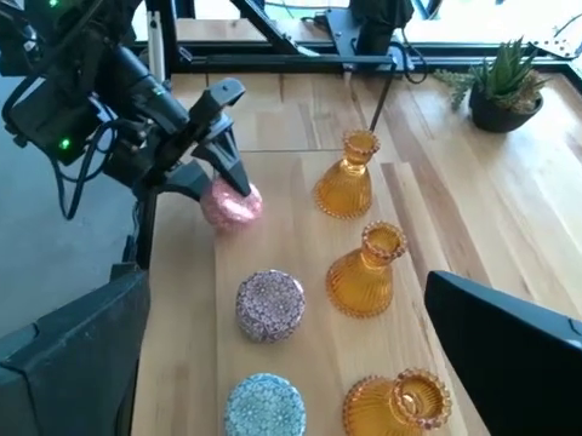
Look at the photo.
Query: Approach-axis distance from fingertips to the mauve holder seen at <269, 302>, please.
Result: 208 millimeters.
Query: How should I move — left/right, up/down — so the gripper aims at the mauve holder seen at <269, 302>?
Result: 1 millimeter left / 139 millimeters down.
